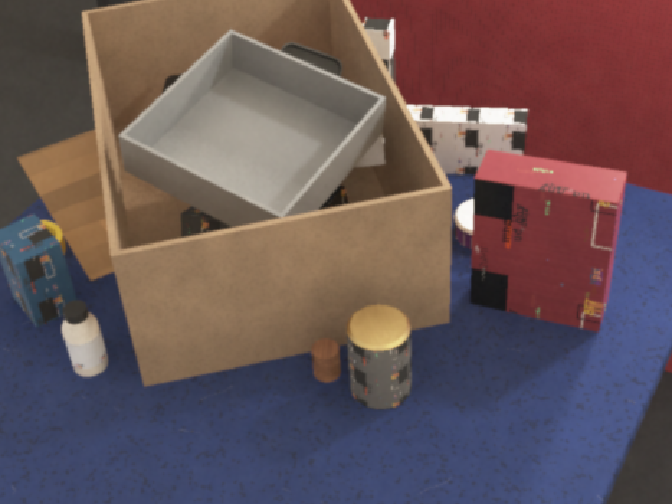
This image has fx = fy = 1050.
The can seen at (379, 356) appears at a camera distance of 121 centimeters.
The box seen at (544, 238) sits 128 centimeters from the camera.
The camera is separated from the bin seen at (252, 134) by 141 centimeters.
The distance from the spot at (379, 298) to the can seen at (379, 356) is 13 centimeters.
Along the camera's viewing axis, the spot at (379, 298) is 132 centimeters out.
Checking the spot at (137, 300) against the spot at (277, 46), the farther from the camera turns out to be the spot at (277, 46).
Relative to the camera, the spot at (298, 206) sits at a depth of 127 centimeters.
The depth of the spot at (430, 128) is 156 centimeters.
